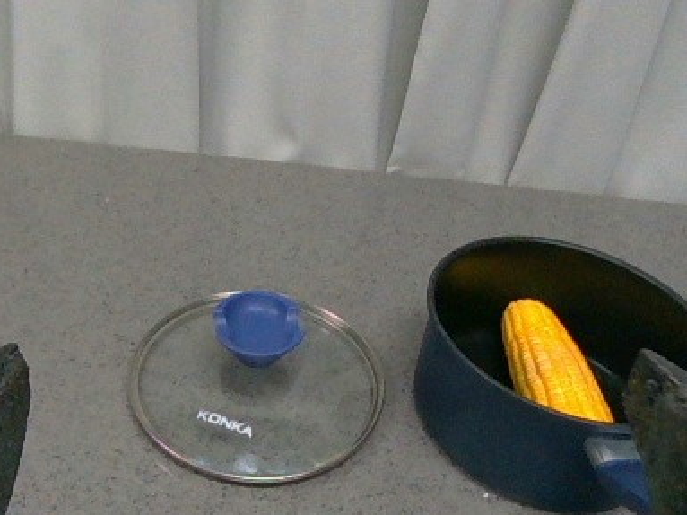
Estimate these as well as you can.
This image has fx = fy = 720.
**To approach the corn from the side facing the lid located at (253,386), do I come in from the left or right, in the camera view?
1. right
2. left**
2.

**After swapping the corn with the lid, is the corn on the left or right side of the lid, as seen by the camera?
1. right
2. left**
2.

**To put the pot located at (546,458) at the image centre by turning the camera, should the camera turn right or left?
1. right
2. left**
1.

